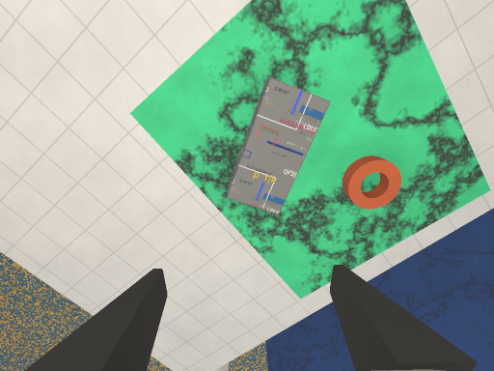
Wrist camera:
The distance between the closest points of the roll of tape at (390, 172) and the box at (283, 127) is 6.9 cm.
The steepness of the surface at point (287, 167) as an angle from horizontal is 0 degrees.
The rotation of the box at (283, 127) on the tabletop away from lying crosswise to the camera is 70 degrees.
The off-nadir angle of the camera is 21 degrees.
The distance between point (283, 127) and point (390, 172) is 14.3 cm.
